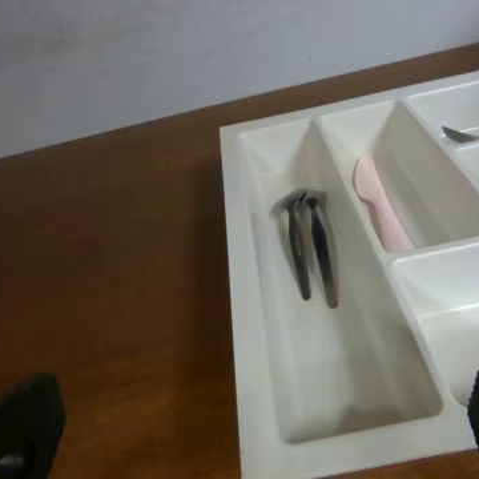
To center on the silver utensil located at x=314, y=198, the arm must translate right.
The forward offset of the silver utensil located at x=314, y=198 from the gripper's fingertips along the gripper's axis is 0.279 metres.
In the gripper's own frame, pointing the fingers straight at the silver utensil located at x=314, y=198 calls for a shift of 0.038 metres to the right and 0.059 metres down.
